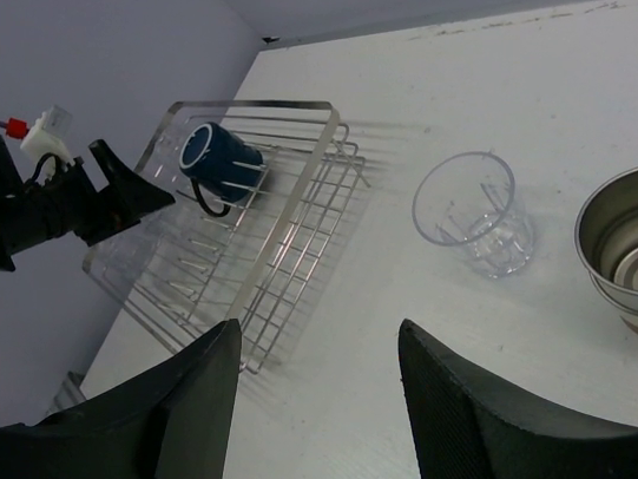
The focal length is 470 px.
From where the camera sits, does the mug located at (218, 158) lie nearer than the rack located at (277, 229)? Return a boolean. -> False
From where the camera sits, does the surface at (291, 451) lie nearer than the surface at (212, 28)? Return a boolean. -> True
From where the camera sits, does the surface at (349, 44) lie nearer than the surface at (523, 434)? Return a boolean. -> False
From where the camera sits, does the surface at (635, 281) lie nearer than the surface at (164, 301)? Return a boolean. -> True
